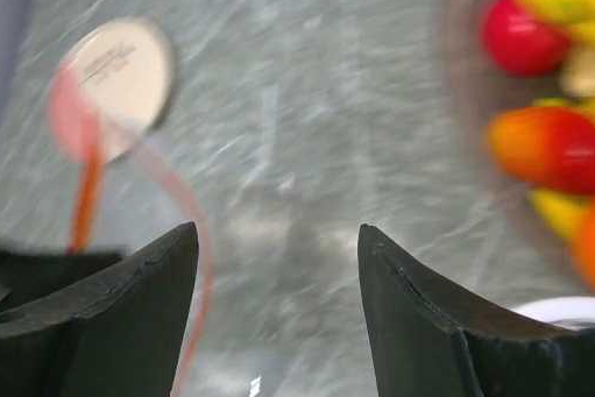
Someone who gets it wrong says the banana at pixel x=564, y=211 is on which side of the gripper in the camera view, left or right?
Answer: Left
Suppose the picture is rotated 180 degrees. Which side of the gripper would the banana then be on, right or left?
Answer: Left
